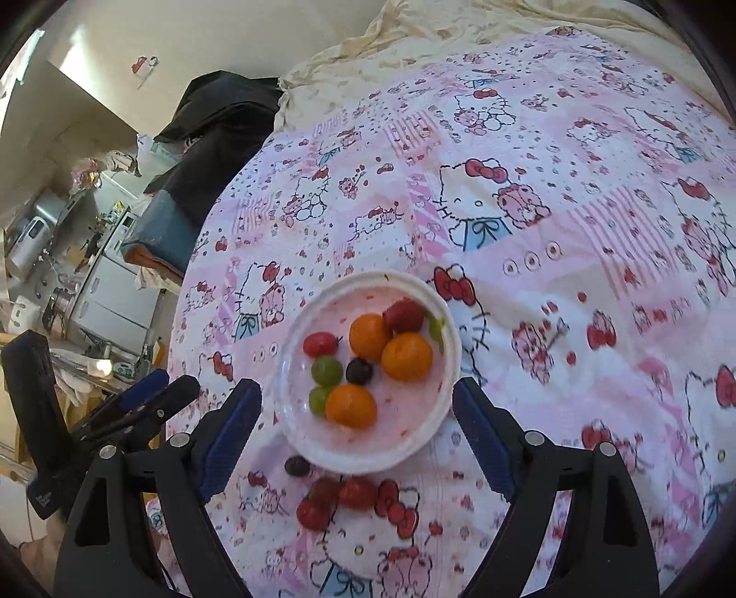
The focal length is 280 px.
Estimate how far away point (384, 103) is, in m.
0.500
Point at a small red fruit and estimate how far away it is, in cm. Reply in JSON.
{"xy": [359, 495], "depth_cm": 19.6}
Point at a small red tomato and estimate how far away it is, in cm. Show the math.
Pixel: (320, 343)
Edges: (302, 347), (338, 341)
Size in pixels = sqrt((338 - 302)^2 + (347 - 341)^2) = 36 px
True size: about 4.0 cm
Distance from the camera = focal length * true size / size in pixels = 280 * 4.0 / 36 = 31.1 cm
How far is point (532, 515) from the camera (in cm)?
4.2
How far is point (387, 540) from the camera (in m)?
0.171
